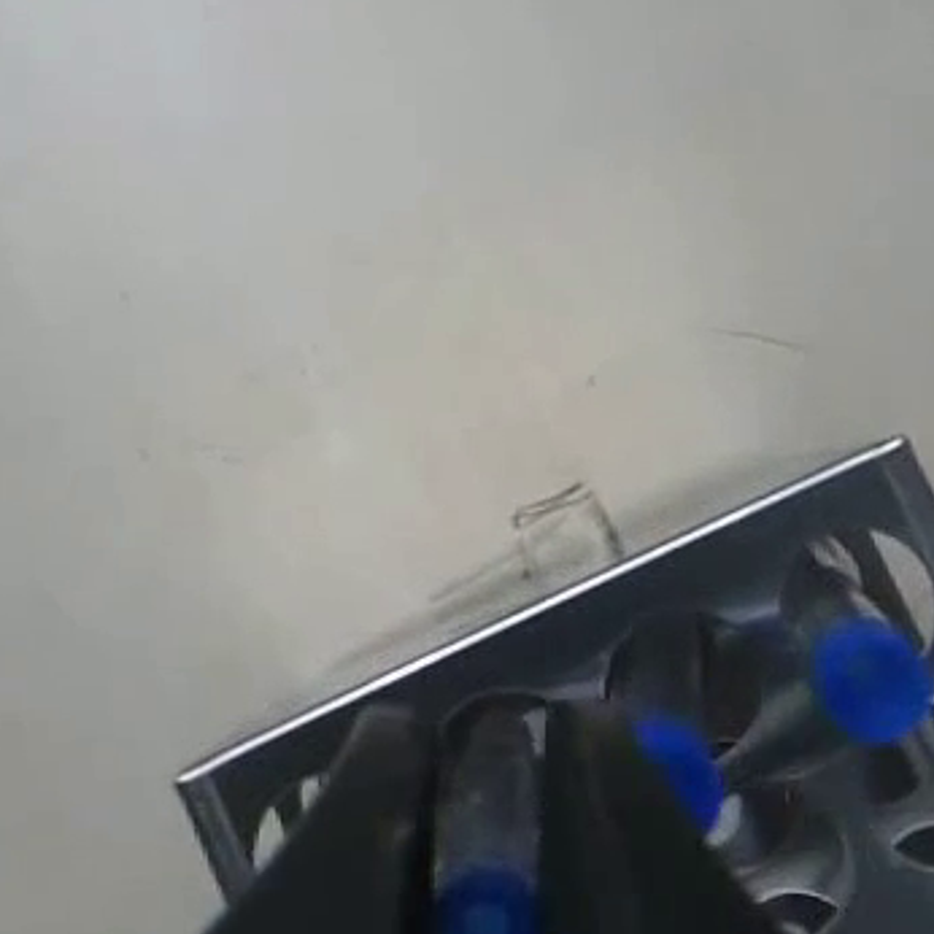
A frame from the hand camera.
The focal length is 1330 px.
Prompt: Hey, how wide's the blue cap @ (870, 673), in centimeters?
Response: 1.2 cm

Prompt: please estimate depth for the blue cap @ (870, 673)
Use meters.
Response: 0.142 m

